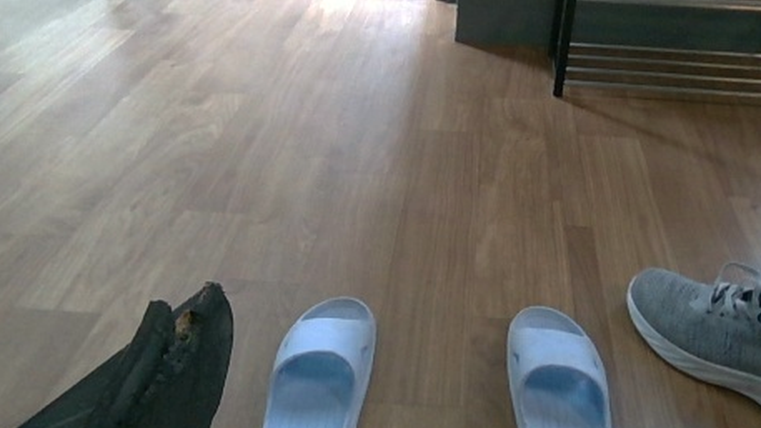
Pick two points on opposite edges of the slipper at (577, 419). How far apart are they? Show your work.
Physical size ≈ 8.6 cm
Edge pixels: (519, 427), (609, 415)
Size in pixels = √((609 - 519)² + (427 - 415)²) = 91 px
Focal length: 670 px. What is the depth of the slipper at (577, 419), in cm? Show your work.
Depth = focal length · physical size / size in pixels = 670 · 8.6 / 91 = 63.3 cm
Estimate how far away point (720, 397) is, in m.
0.672
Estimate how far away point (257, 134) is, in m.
1.102
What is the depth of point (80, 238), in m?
0.866
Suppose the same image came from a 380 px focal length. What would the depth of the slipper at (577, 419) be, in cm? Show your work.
Depth = focal length · physical size / size in pixels = 380 · 8.6 / 91 = 35.9 cm
